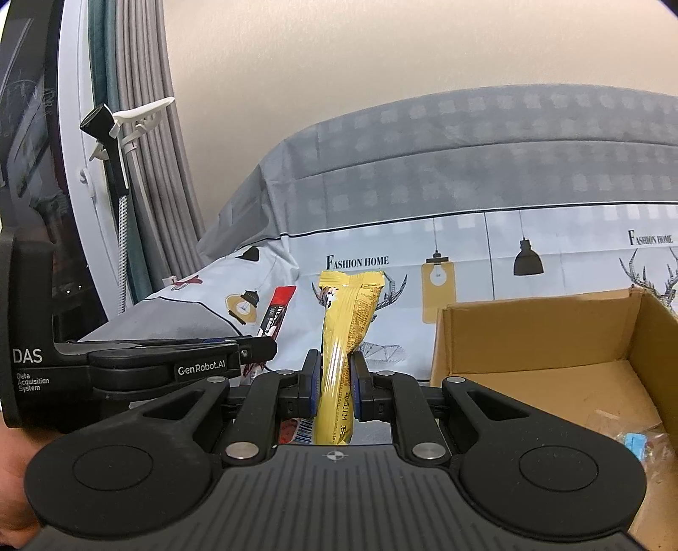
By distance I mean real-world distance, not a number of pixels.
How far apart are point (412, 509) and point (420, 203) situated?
0.580 meters

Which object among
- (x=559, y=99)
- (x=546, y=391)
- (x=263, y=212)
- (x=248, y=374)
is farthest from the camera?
(x=263, y=212)

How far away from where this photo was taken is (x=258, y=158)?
887 mm

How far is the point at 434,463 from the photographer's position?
5.2cm

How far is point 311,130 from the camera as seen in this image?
0.647 meters

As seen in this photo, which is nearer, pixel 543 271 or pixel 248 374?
pixel 248 374

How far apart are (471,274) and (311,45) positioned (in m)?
0.728

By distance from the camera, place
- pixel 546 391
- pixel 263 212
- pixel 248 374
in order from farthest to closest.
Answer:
pixel 263 212 > pixel 546 391 > pixel 248 374

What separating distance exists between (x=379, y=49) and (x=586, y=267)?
2.257 feet

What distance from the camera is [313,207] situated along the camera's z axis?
0.660 metres

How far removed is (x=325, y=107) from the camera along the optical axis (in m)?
0.754

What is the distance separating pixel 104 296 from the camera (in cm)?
91.4

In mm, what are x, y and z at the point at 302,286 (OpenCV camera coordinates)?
(-69, 7, 651)

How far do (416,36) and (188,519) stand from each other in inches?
34.82

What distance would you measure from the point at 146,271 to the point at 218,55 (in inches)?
29.00

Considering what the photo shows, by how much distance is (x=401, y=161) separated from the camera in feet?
1.890

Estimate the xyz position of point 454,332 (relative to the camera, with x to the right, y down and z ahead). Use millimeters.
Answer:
(140, 58, 354)

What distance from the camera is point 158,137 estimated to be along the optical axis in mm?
851

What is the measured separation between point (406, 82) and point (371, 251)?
0.449 metres

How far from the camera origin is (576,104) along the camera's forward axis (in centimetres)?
41.2

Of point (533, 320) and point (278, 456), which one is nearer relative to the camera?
point (278, 456)

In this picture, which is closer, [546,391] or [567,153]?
[546,391]

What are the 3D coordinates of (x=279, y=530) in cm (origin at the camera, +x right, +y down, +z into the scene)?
(-0.8, 3.7, 3.6)
